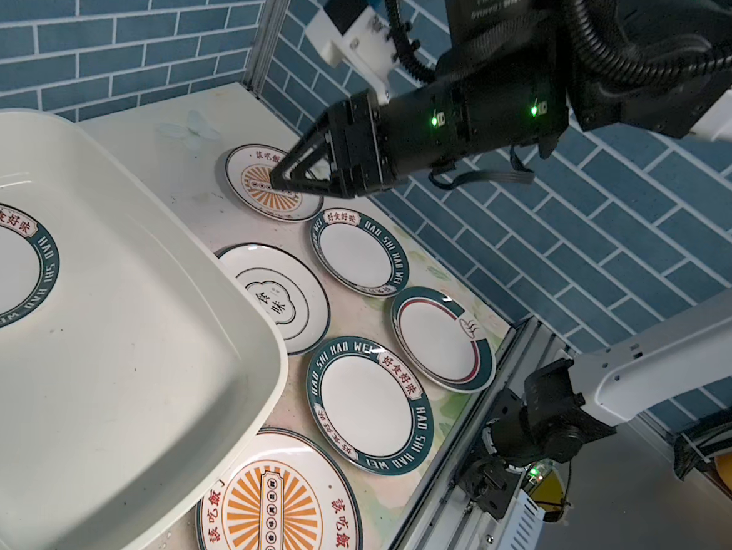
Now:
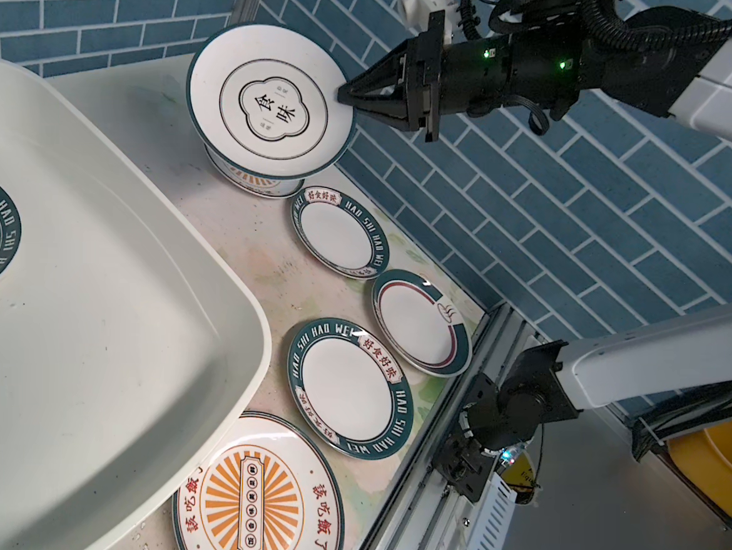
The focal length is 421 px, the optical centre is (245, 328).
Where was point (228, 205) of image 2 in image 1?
[249, 230]
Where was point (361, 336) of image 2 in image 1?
[380, 353]
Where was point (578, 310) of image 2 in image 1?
[609, 322]
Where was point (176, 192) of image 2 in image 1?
[200, 220]
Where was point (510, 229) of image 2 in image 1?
[533, 243]
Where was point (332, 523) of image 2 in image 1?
[351, 537]
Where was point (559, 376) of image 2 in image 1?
[578, 388]
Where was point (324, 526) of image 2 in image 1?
[342, 540]
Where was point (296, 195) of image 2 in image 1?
[316, 218]
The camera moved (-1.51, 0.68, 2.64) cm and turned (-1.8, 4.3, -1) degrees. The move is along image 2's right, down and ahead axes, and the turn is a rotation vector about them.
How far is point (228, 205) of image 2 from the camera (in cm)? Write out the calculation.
Same point in image 1: (249, 230)
Lens distortion: small, but non-square pixels can throw off triangulation
Estimated depth ≈ 63.2 cm
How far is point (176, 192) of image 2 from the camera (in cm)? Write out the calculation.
Same point in image 1: (200, 220)
Lens distortion: small, but non-square pixels can throw off triangulation
Estimated depth ≈ 59.8 cm
